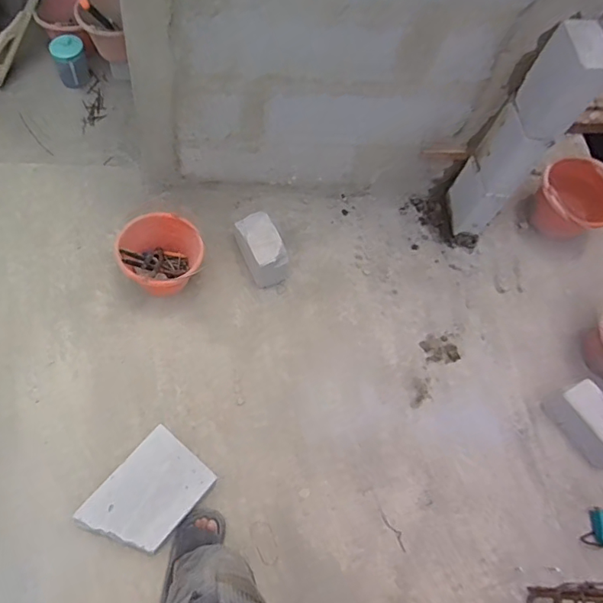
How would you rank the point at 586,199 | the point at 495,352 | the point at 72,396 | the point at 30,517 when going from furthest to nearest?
1. the point at 586,199
2. the point at 495,352
3. the point at 72,396
4. the point at 30,517

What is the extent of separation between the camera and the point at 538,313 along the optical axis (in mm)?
1676

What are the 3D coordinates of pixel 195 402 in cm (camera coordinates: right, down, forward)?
(-31.1, 28.9, 137.5)

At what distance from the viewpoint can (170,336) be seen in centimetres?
144.4

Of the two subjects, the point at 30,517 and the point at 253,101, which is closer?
the point at 30,517

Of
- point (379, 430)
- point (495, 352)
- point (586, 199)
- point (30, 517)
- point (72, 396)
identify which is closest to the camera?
point (30, 517)

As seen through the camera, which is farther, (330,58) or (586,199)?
(586,199)

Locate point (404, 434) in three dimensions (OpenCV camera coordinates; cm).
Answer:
(26.6, 37.1, 145.1)

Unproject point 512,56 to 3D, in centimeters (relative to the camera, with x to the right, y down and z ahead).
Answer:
(49.0, -59.4, 136.3)

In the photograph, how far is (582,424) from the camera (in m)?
1.504

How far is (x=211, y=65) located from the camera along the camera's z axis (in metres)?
1.293

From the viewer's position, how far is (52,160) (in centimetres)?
168.7

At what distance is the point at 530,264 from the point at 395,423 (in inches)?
27.36

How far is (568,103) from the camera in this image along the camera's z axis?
132.9 cm

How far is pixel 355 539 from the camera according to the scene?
1301mm

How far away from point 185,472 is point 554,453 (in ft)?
3.265

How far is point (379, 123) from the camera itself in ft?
5.205

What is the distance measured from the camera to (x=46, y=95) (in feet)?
6.027

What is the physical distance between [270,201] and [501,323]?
2.679 ft

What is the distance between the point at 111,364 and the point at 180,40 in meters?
0.887

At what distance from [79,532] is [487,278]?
1404 mm

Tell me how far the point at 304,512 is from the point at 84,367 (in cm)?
73.2

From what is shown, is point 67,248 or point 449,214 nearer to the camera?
point 67,248
